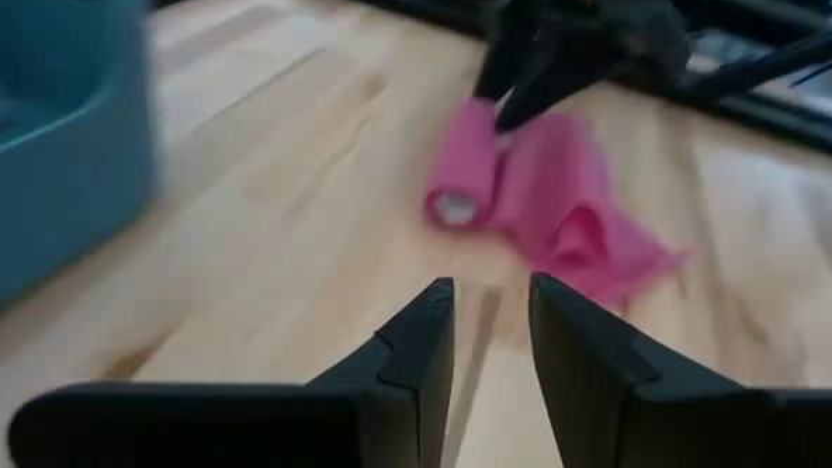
Measured at the fingertips, my distance to the bandage at (541, 205) is 19 centimetres.
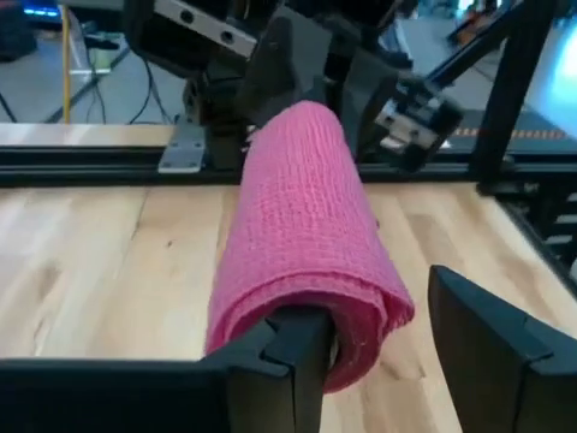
Measured at the fingertips, my distance to the pink bandage roll at (305, 229) is 3 centimetres.
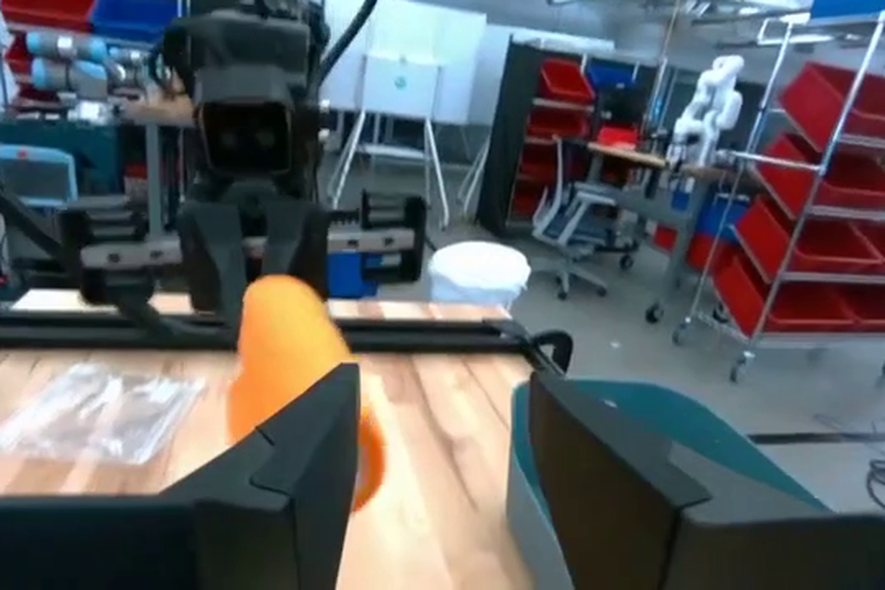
Measured at the fingertips, my distance to the roll at (294, 353) is 6 centimetres.
